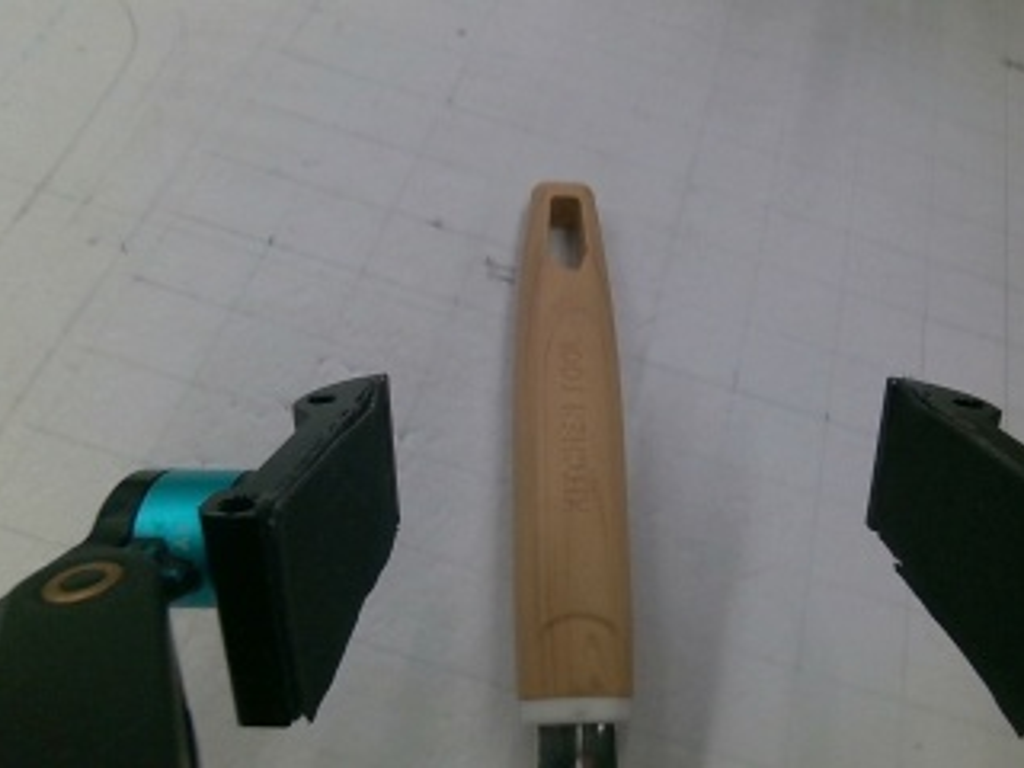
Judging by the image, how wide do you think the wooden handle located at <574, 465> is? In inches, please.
0.9 inches
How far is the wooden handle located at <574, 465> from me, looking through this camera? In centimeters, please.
13.7 centimeters
